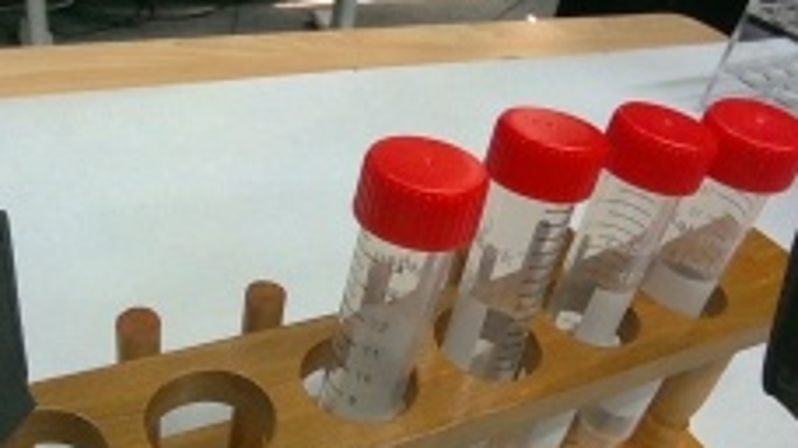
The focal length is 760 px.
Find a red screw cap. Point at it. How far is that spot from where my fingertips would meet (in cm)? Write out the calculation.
Where the fingertips would meet: at (386, 265), depth ≈ 11.4 cm
Red screw cap: at (659, 159), depth ≈ 14.5 cm
Forward = object depth − fingertip depth = 14.5 − 11.4 = 3.1 cm
Right of the fingertips ≈ 5.5 cm
Down from the fingertips ≈ -1.8 cm
Total distance = √(forward² + right² + down²) = √(3.1² + 5.5² + (-1.8)²) = 6.6 cm
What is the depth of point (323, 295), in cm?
29.1
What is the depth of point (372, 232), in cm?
12.5
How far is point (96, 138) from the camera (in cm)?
35.5
